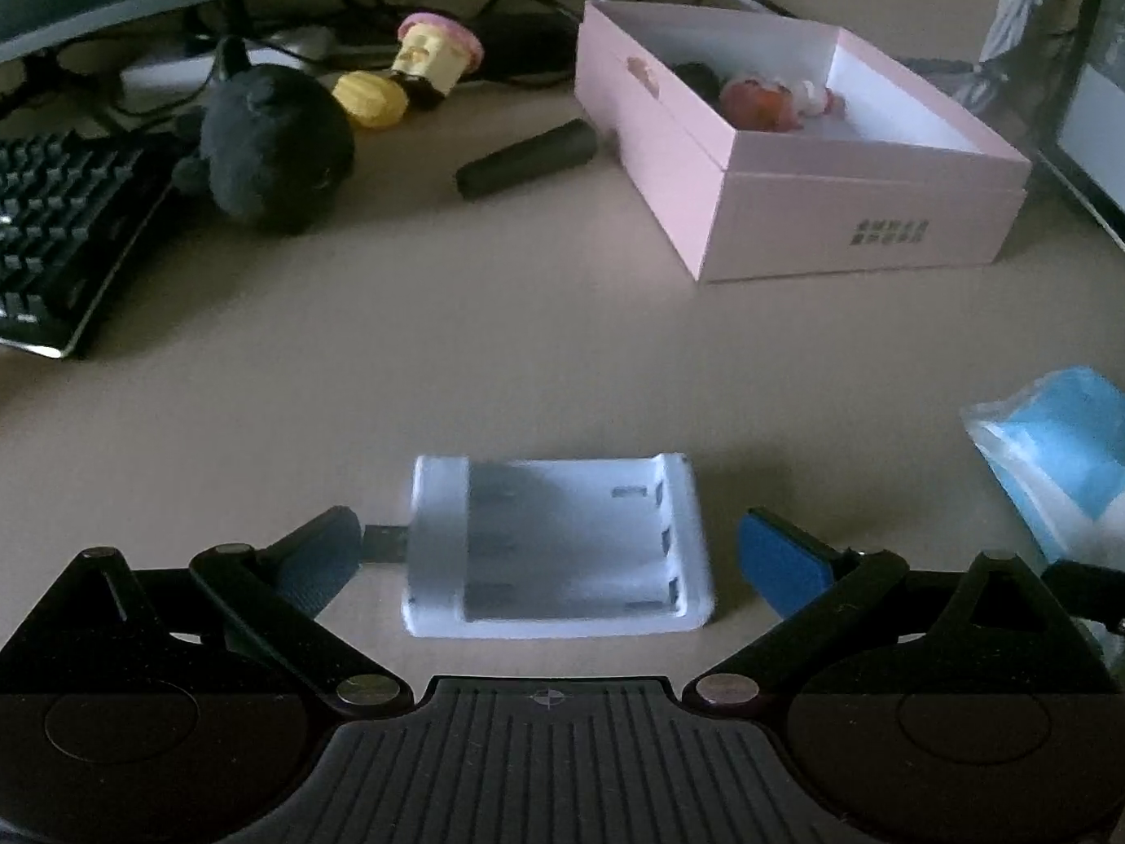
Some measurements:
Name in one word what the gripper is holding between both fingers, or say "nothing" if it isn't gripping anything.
Nothing
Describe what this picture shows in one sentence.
An open black gripper is positioned around a white plastic charger-like device on a desk, with a keyboard, a dark round plush, small toys and a pink box in the background.
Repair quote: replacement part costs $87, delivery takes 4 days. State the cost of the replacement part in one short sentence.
The replacement part costs $87.
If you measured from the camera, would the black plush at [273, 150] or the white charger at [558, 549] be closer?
The white charger
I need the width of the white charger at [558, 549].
4.5 cm
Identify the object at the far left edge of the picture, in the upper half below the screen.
A black keyboard
